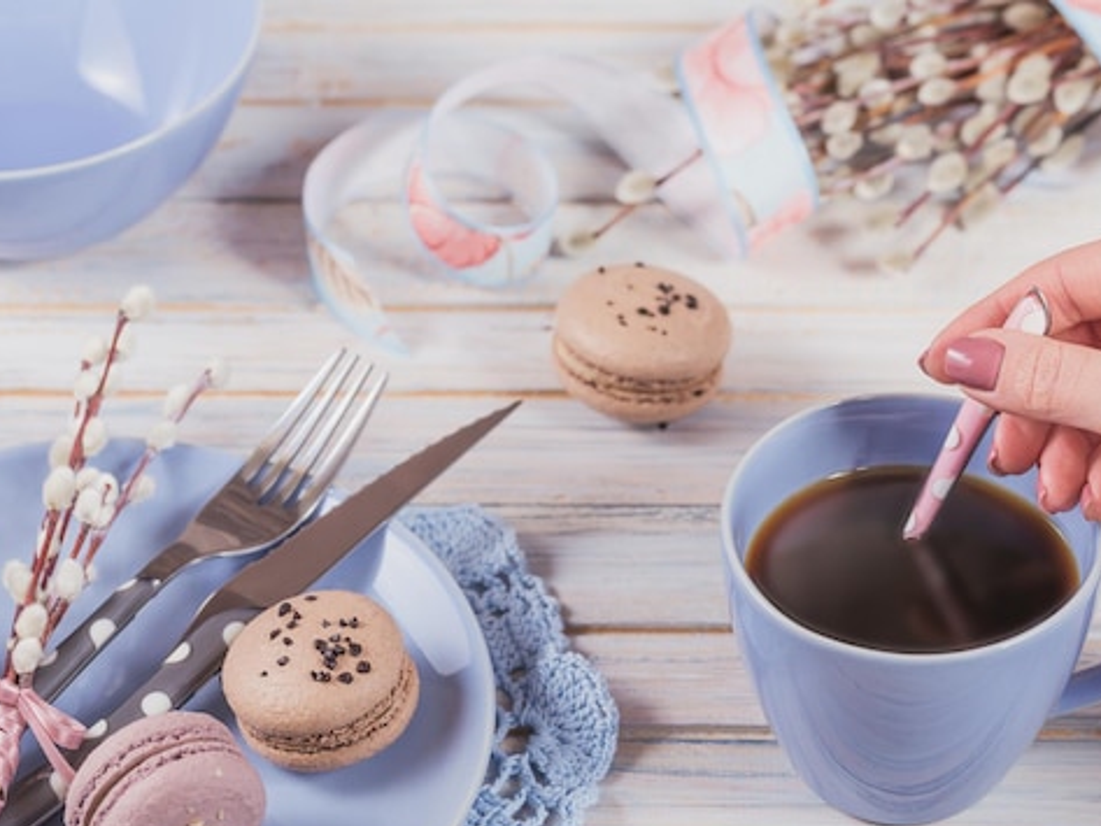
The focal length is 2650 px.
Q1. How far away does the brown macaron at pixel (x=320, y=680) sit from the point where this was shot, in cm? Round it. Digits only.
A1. 64

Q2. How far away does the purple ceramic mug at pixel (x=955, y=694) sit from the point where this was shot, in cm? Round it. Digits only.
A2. 61

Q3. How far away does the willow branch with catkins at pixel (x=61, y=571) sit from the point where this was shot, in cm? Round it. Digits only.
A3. 66

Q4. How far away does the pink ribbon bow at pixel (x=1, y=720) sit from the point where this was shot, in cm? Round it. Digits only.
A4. 64

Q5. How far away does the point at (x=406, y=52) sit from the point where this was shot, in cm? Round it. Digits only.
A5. 93

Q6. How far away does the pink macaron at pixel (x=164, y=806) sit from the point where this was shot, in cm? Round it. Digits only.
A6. 60

